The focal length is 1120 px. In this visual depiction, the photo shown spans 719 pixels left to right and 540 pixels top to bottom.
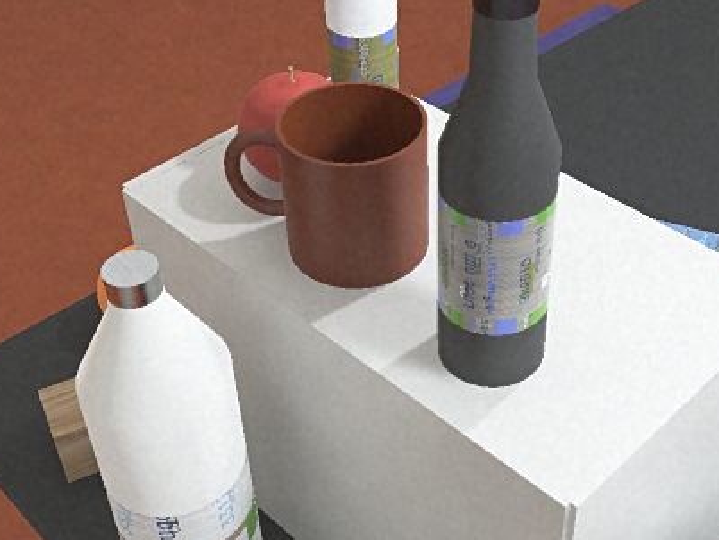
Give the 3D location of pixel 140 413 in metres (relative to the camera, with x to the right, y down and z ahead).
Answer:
(-0.119, 0.078, 0.617)

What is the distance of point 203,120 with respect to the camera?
2.572 metres

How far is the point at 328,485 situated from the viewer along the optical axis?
74.5cm

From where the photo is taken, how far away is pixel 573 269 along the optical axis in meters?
0.676

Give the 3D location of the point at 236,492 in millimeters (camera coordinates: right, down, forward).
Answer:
(-75, 136, 693)

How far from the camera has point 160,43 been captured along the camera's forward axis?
2.846 meters

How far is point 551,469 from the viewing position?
1.842ft

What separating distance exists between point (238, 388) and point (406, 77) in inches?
78.25

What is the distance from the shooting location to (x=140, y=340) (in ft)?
1.995

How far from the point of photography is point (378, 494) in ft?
2.279

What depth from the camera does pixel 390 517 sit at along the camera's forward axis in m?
0.698
